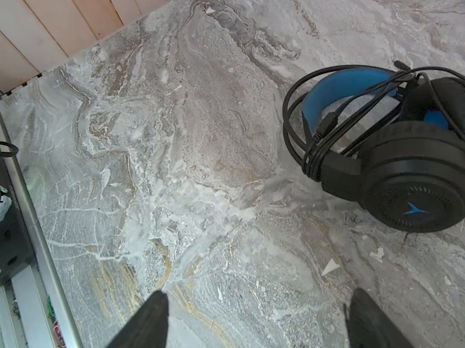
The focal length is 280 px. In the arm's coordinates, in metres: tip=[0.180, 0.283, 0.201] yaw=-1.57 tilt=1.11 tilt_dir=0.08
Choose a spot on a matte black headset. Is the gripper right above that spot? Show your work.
Matte black headset: pixel (416, 162)
Spot straight below the gripper: (285, 341)
Offset right in the picture ~ 0.116 m
Offset up in the picture ~ 0.103 m
Picture right, in the arm's axes = (cos(yaw), sin(yaw)) = (cos(-1.57), sin(-1.57)) = (0.001, -1.000)
Picture up, in the arm's axes = (-sin(yaw), cos(yaw)) = (1.000, 0.001)
Move = offset right * picture right + offset up * picture up = 0.116 * (0.001, -1.000) + 0.103 * (1.000, 0.001) = (0.103, -0.116) m
New position = tip + move = (0.180, 0.283) + (0.103, -0.116) = (0.283, 0.167) m
Length of the move = sqrt(0.103**2 + (-0.116)**2) = 0.155 m
Lined up (within 0.02 m)? 0.155 >= 0.02, so no
